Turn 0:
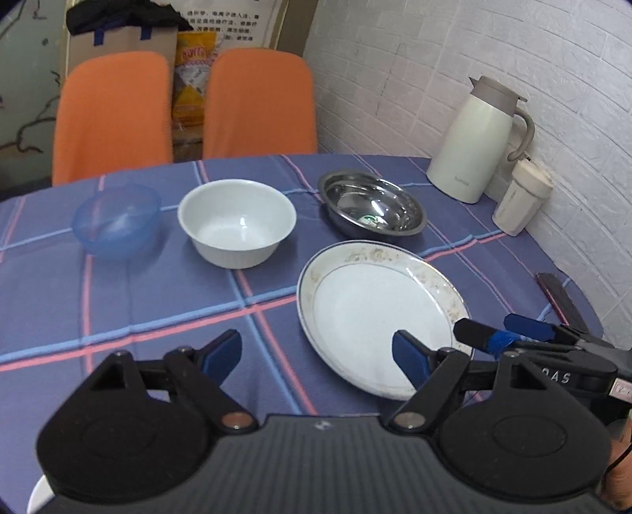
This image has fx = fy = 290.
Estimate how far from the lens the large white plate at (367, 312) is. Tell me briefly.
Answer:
The large white plate at (367, 312) sits about 27.8 cm away.
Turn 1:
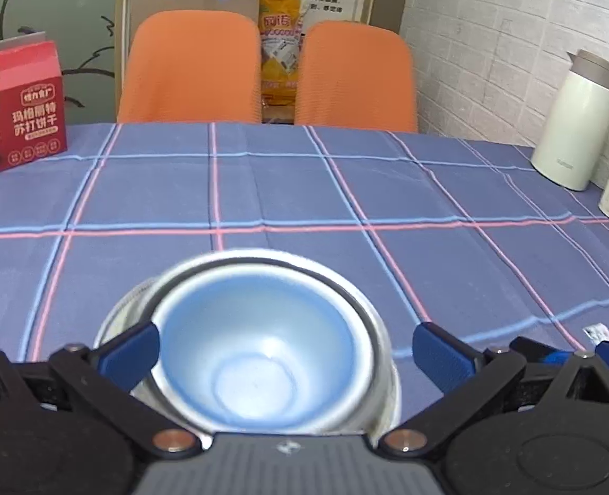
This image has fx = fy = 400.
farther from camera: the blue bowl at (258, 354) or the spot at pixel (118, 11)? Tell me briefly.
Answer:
It's the spot at pixel (118, 11).
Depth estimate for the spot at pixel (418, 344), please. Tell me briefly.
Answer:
Around 13.7 cm.
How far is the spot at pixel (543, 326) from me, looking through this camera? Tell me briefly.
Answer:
31.8 cm.
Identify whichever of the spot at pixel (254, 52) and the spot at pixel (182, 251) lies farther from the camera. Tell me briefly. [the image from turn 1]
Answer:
Probably the spot at pixel (254, 52).
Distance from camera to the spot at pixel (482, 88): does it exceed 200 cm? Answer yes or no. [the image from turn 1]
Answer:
no
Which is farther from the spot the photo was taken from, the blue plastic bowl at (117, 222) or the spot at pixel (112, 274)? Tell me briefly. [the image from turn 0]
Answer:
The blue plastic bowl at (117, 222) is further.
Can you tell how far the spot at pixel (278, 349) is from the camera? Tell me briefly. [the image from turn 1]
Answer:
Roughly 23.3 cm from the viewpoint.
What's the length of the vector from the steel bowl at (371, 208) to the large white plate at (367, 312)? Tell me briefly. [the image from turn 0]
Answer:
Around 16.5 cm, point to point.
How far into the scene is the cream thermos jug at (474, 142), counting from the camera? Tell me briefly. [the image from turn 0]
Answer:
47.1 cm.
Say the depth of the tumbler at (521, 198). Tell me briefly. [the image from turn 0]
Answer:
About 45.2 cm from the camera.
